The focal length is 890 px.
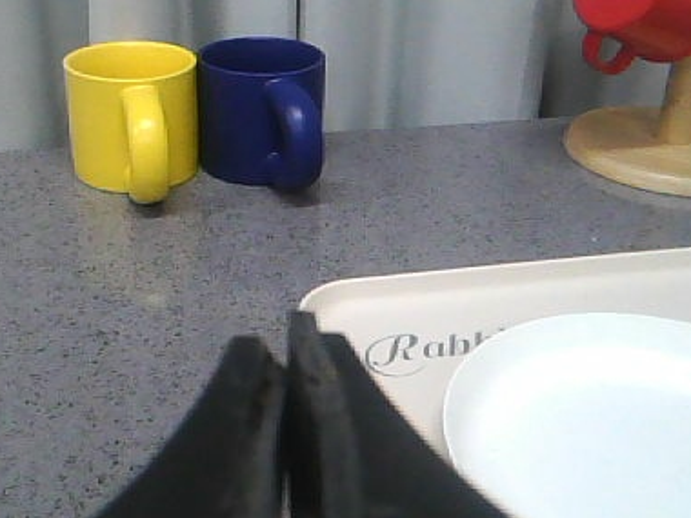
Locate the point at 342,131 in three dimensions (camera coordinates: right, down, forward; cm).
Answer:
(-0.2, -10.1, 70.3)

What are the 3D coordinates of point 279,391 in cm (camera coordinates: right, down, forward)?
(-0.8, 1.6, 11.0)

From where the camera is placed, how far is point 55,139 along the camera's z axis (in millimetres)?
666

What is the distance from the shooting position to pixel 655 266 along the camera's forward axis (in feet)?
1.711

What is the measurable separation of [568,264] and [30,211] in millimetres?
331

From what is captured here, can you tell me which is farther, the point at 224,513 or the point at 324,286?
the point at 324,286

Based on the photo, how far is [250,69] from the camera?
2.095 feet

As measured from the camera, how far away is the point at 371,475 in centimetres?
8.3

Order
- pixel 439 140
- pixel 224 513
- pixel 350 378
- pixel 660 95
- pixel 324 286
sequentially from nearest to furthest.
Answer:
1. pixel 224 513
2. pixel 350 378
3. pixel 324 286
4. pixel 439 140
5. pixel 660 95

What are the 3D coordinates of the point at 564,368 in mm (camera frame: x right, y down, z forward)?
(102, 50, 433)

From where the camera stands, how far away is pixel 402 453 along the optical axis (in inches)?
3.44

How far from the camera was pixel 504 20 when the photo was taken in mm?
687

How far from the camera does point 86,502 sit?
0.350m

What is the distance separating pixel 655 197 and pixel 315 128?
0.236 metres

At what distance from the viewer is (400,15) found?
67.8 centimetres

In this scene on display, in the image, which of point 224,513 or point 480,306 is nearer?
point 224,513

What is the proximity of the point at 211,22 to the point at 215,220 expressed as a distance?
18.1cm

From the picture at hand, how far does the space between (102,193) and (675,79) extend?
1.341 feet

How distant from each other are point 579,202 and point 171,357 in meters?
0.306

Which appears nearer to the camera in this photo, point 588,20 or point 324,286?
point 324,286

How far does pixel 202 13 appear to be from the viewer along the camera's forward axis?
656 millimetres

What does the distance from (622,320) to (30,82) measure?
439mm

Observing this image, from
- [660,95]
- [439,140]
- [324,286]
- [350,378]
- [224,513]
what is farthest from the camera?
[660,95]
